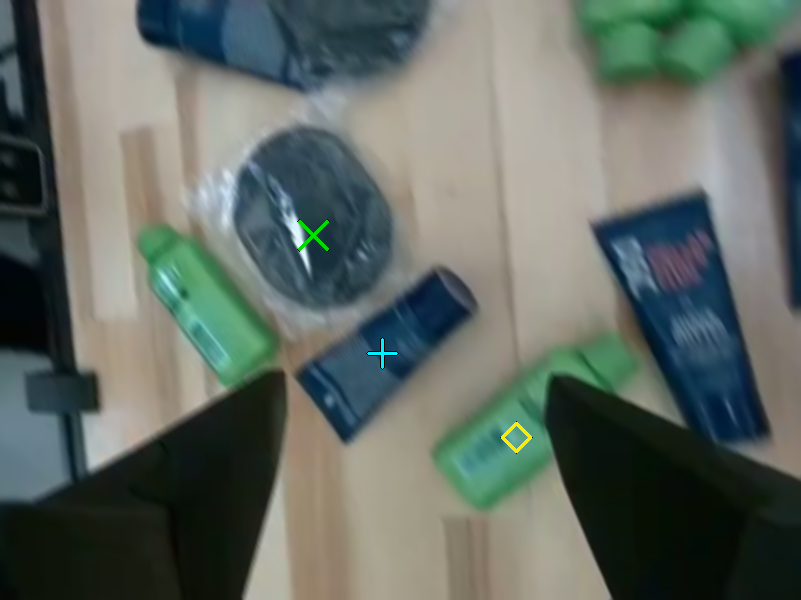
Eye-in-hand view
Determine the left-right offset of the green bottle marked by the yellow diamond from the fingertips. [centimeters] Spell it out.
Right: five centimetres
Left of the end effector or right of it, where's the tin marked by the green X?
Left
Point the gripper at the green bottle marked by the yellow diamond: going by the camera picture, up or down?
Down
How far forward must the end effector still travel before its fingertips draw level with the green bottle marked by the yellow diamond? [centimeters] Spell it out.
Ten centimetres
